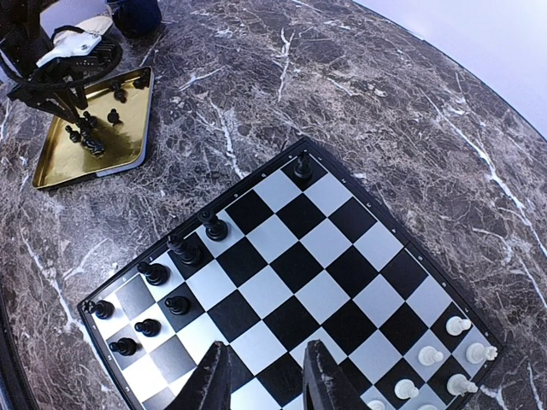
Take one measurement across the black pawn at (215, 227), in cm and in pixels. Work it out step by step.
Actual size ~ 2.8 cm
Edge pixels: (207, 210), (221, 240)
Size in the image = sqrt((221 - 207)**2 + (240 - 210)**2) = 33 px
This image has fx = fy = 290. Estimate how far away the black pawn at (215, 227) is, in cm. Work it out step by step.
Distance from the camera = focal length * actual size / size in the image = 290 * 2.8 / 33 = 24.6 cm
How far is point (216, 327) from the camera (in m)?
0.21
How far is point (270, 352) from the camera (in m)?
0.20
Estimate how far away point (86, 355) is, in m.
0.22
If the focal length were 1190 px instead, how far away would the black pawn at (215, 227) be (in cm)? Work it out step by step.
Distance from the camera = focal length * actual size / size in the image = 1190 * 2.8 / 33 = 101.0 cm
